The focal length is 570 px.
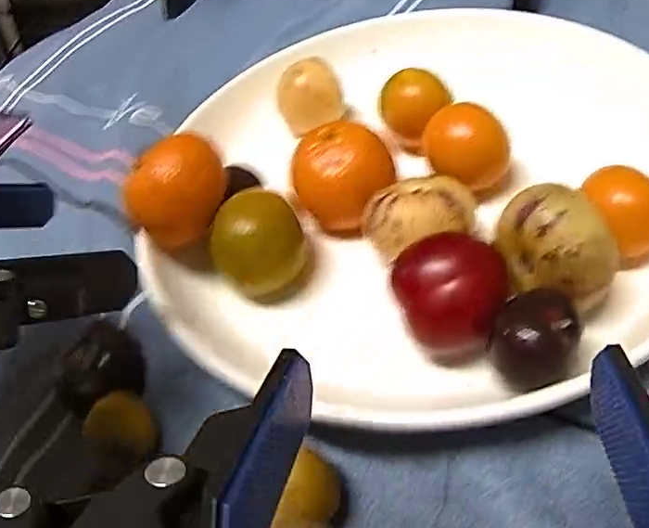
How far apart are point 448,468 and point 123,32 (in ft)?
1.59

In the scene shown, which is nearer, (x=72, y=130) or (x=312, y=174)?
(x=312, y=174)

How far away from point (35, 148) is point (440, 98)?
29.5cm

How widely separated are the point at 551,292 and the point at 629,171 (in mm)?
63

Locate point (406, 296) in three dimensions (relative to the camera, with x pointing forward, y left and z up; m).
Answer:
(0.174, -0.025, -0.010)

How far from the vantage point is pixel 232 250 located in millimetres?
208

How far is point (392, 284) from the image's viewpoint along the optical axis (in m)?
0.18

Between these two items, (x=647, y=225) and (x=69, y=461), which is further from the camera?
(x=69, y=461)

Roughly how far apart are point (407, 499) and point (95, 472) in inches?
4.56

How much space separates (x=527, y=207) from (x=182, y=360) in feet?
0.46

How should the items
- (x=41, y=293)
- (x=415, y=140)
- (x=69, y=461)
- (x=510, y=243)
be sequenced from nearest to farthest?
(x=41, y=293)
(x=510, y=243)
(x=69, y=461)
(x=415, y=140)

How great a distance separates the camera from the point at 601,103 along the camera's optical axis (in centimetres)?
24.8

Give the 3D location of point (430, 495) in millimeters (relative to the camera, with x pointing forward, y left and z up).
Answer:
(161, -29, -70)

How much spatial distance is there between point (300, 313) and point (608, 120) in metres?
0.17

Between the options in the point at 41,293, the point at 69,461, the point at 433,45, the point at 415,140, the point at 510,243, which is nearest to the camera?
the point at 41,293

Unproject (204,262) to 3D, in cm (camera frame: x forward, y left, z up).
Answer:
(23.6, 5.1, 0.0)

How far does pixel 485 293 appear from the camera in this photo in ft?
0.54

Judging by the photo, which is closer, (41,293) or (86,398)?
(41,293)

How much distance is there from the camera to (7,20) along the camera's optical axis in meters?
1.75

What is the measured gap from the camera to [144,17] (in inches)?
20.01

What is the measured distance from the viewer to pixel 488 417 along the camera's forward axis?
14.1cm

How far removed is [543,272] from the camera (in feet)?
0.54

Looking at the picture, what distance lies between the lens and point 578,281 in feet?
0.53
